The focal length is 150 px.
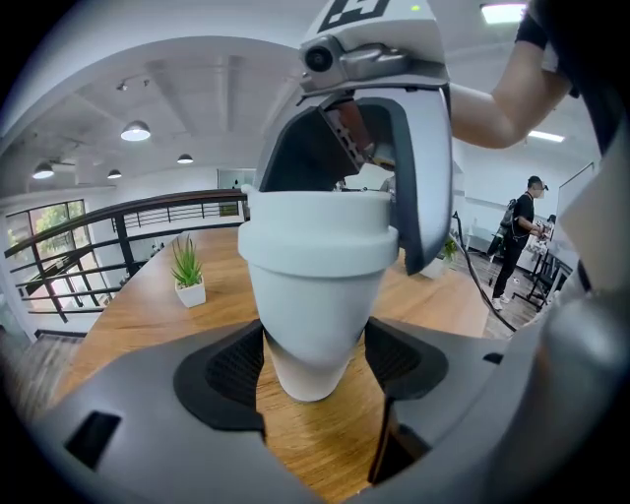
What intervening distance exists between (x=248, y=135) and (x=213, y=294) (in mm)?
5794

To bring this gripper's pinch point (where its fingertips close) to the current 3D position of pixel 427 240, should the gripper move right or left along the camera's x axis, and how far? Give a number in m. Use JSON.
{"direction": "right", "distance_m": 0.033}

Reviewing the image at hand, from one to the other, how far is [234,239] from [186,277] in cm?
42.8

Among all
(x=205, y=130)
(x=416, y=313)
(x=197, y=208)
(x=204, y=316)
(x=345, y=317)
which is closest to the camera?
(x=345, y=317)

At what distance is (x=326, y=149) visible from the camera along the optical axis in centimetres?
10.8

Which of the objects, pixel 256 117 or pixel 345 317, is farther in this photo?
pixel 256 117

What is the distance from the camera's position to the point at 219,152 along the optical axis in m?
4.120

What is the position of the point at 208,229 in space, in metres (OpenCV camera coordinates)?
(-0.613, -0.117, 0.753)

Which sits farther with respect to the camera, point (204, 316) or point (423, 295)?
point (423, 295)

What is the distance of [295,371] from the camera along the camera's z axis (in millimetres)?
84

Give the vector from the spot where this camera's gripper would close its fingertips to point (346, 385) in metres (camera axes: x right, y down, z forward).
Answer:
(0.029, 0.102, 0.023)

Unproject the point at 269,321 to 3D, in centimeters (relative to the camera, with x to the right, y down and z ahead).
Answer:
(-2.3, 3.7, 7.1)

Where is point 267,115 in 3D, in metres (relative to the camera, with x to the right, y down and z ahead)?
(-1.376, -3.993, 3.395)

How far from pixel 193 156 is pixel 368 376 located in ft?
21.239

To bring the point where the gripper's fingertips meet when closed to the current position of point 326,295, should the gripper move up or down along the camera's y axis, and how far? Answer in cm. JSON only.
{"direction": "up", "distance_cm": 3.6}

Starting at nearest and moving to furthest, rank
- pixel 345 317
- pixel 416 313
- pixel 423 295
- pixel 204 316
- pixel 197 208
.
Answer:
1. pixel 345 317
2. pixel 204 316
3. pixel 416 313
4. pixel 423 295
5. pixel 197 208

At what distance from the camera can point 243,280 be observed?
0.330 meters

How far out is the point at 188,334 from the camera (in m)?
0.169

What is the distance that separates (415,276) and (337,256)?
0.448m

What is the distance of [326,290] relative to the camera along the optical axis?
0.053m

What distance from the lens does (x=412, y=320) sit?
0.747 ft

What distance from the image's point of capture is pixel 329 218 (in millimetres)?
46

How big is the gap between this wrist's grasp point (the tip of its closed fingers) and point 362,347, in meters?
0.126

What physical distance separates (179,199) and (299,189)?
0.984 m

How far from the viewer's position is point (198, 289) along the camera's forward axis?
0.223 metres

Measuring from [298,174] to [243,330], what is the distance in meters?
0.116

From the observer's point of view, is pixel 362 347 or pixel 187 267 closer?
pixel 362 347
